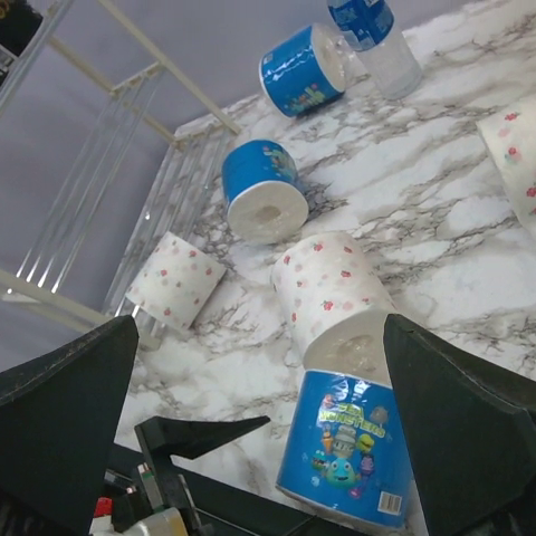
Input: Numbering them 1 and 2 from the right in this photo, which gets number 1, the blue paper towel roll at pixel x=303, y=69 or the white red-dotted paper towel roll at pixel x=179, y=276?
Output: The blue paper towel roll
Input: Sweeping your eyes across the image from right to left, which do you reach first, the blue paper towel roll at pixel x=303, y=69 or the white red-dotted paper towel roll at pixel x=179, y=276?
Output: The blue paper towel roll
